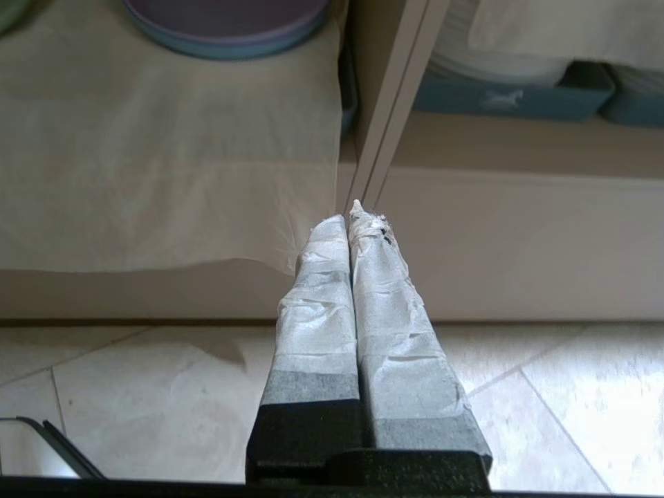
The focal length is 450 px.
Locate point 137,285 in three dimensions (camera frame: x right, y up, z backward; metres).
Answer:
(-0.267, -0.050, -0.604)

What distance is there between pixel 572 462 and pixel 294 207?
0.630 m

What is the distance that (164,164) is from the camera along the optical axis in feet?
1.343

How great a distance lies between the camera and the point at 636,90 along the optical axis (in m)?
0.524

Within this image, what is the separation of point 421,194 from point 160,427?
0.512 meters

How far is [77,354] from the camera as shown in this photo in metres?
0.695

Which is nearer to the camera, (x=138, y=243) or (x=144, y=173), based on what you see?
(x=144, y=173)

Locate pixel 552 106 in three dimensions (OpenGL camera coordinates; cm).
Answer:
(25.1, 16.2, -52.0)

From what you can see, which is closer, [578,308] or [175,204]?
[175,204]

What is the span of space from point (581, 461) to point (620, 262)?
330 millimetres

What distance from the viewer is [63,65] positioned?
373 millimetres

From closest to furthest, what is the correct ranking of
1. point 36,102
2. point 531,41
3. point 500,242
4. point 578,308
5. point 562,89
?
point 36,102
point 531,41
point 562,89
point 500,242
point 578,308

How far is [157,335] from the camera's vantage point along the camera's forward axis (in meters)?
0.730

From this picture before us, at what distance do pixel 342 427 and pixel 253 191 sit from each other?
390mm

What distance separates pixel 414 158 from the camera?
0.453m

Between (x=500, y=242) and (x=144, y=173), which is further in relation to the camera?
(x=500, y=242)

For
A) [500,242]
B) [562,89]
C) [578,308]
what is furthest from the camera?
[578,308]

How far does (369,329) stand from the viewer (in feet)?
0.298

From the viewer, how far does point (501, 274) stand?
65.9cm

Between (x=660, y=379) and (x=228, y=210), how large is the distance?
0.859m

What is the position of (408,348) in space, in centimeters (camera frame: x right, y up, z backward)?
(1.5, -1.9, -8.6)

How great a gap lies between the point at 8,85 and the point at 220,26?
183 millimetres

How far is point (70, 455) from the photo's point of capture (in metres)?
0.420
